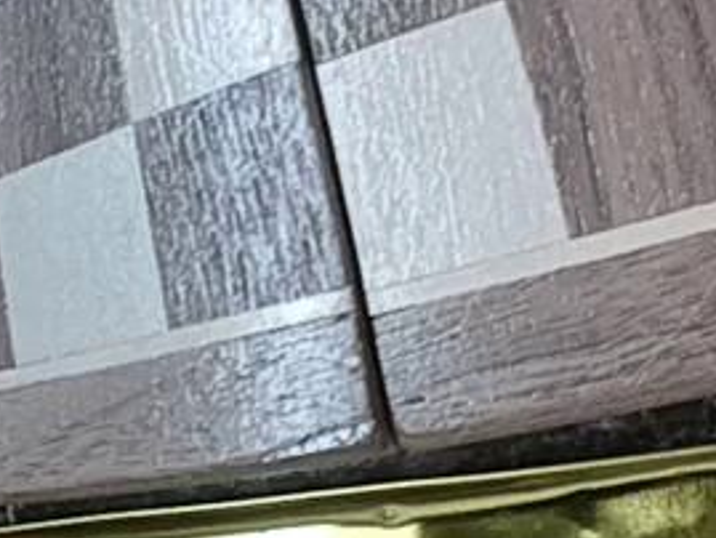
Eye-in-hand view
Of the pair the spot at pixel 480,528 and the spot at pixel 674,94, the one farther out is the spot at pixel 480,528.
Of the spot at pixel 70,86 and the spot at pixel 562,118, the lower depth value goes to the spot at pixel 562,118.
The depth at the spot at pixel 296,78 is 11.8 cm.
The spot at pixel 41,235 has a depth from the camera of 13.4 cm.
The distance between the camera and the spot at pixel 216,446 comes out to 12.1 cm.
